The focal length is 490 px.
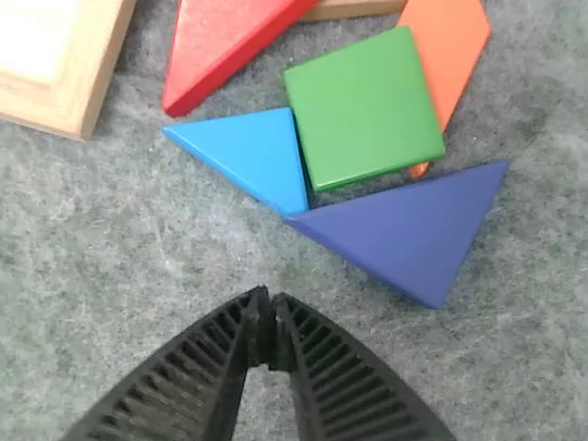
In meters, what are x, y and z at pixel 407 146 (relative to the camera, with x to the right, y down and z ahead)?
(0.029, -0.019, 0.124)

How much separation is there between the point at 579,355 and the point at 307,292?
3.16 inches

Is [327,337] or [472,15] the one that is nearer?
[327,337]

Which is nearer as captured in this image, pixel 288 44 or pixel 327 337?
pixel 327 337

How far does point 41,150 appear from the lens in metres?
0.136

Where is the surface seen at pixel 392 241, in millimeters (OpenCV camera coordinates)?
(25, 5, 126)

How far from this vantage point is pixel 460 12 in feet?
0.452

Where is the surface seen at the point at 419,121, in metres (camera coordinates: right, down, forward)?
(0.032, -0.025, 0.124)

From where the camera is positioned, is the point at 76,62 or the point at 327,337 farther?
the point at 76,62

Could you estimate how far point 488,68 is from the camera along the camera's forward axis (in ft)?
0.478

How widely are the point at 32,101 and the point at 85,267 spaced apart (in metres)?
0.045

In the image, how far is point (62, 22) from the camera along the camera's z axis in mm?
138

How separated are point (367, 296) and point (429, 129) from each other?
0.048 metres

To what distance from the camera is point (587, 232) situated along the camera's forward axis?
14.2 cm

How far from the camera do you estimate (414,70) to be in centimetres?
12.6

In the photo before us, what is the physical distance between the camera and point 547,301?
5.49 inches

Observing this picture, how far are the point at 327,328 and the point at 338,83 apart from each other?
0.063 meters

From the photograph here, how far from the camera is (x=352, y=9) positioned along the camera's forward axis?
0.140 meters

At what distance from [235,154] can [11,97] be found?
6.0 centimetres

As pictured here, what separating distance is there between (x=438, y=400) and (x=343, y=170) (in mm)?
69

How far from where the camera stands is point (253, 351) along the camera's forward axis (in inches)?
4.44
